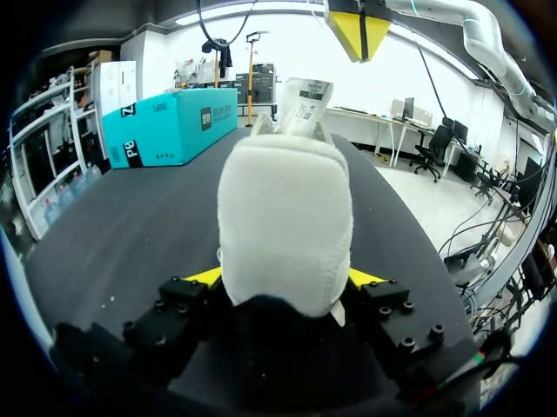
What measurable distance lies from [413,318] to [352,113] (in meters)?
2.797

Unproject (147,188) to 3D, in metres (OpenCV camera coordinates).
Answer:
(-0.239, -0.029, 0.259)

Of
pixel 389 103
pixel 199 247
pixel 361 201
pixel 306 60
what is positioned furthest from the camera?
pixel 389 103

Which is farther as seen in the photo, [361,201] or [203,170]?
[203,170]

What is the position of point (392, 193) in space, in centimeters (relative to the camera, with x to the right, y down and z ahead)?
(19.3, -1.9, 28.3)

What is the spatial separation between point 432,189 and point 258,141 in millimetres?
2835

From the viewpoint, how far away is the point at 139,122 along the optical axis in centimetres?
27.4

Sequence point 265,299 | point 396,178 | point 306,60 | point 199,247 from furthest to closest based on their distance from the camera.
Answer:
point 306,60
point 396,178
point 199,247
point 265,299

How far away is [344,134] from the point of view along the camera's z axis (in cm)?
297.4

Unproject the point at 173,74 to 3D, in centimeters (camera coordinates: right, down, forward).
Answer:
(-208.4, -248.6, 236.4)

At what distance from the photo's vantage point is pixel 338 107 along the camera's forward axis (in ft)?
8.186

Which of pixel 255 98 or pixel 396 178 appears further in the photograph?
pixel 255 98

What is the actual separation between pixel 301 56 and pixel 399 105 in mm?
1897

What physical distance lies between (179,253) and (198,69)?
11.747 ft

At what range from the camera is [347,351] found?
90 millimetres

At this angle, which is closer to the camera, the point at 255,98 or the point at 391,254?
the point at 391,254

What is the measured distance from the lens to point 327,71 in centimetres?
233.1

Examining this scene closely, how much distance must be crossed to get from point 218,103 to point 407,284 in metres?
0.566

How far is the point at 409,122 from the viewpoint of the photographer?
2.316 metres

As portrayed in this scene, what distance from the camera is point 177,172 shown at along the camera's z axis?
12.19 inches

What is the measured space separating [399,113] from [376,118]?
2.568 feet

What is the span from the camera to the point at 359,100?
8.338 ft

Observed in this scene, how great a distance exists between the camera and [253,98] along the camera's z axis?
7.776ft
